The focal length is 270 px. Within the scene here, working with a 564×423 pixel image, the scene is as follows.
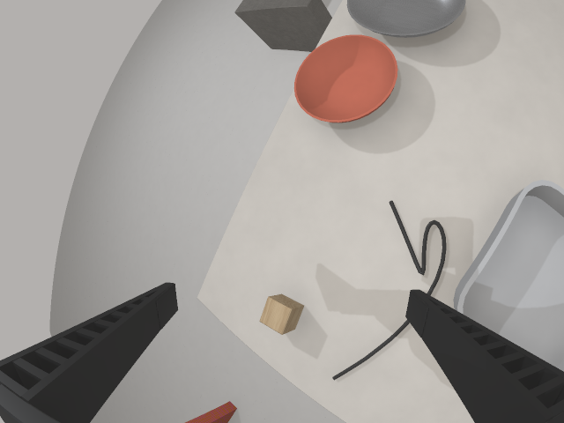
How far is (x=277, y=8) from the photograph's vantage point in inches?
43.69

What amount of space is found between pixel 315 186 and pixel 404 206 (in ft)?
0.381

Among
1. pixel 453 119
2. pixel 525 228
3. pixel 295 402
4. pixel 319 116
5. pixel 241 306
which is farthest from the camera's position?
pixel 295 402

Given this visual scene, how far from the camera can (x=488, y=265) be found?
0.226 metres

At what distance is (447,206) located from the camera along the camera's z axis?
26.3 cm

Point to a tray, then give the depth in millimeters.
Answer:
[522,274], 203 millimeters

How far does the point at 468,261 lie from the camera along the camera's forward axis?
24.2 centimetres

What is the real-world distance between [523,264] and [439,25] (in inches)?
12.79

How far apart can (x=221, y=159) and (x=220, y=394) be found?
1464 mm

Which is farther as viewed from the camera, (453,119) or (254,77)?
(254,77)

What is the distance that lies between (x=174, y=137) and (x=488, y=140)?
2128mm

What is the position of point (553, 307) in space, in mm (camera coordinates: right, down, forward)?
(288, 101, 174)

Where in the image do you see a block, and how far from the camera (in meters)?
[281,314], 0.307 meters

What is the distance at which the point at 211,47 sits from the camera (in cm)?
201.1

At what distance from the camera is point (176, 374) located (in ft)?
5.268

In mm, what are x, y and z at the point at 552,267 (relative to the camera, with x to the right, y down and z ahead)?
(286, 59, 184)

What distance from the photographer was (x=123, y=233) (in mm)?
2208

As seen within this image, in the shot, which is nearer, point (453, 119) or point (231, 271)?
point (453, 119)

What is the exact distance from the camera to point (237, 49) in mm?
1810

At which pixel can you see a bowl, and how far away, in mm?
(345, 78), 348 mm
